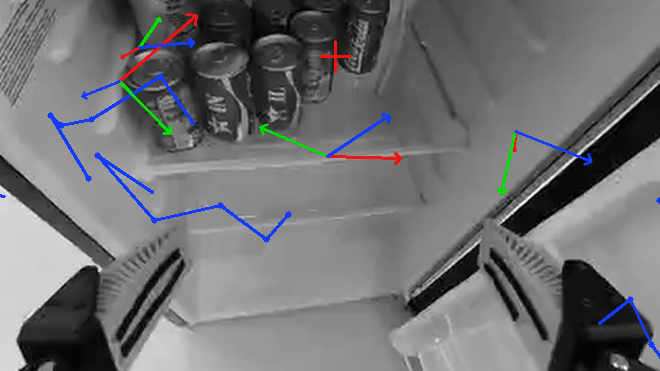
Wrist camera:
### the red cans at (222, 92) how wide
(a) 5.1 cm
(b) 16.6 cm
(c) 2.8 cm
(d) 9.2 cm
a

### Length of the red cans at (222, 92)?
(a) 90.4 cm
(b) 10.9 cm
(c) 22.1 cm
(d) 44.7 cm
b

